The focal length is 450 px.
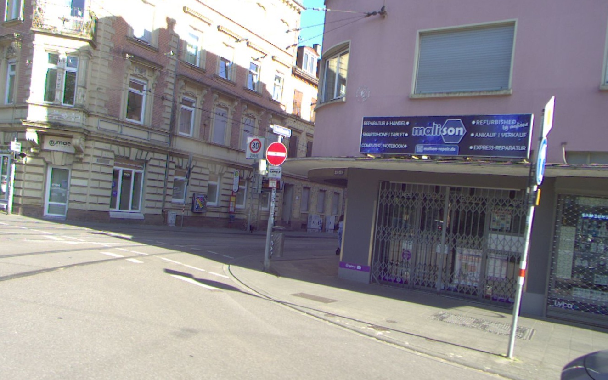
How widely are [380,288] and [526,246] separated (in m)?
3.36

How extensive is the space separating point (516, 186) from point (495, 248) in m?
1.51

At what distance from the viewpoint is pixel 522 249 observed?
10.1 m

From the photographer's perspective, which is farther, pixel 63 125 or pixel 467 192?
pixel 63 125

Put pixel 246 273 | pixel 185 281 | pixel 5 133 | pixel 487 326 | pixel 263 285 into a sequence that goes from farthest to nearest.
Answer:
pixel 5 133, pixel 246 273, pixel 263 285, pixel 185 281, pixel 487 326

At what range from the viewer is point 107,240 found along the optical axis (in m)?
14.3

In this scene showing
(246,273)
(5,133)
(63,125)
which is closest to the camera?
(246,273)

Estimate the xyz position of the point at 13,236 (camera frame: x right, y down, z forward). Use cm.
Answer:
(-792, 123, 1235)

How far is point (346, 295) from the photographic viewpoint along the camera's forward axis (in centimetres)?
955

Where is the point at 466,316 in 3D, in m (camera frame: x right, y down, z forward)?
(3.12, 2.34, 8.58)

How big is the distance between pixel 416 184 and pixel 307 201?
2538 cm

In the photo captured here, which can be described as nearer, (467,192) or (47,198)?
(467,192)

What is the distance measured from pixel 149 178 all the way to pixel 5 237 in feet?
38.6

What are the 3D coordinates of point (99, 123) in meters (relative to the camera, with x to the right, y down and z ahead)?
(-9.41, -2.91, 21.11)

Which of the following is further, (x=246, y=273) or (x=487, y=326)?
(x=246, y=273)

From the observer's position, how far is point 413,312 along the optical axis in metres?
8.35

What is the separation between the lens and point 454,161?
29.9 ft

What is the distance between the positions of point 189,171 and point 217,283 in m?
15.2

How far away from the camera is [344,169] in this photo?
1199cm

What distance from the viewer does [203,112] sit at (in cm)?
2661

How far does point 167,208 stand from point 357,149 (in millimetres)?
15773

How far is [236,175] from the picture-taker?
2859 centimetres

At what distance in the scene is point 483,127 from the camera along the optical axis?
8974 mm
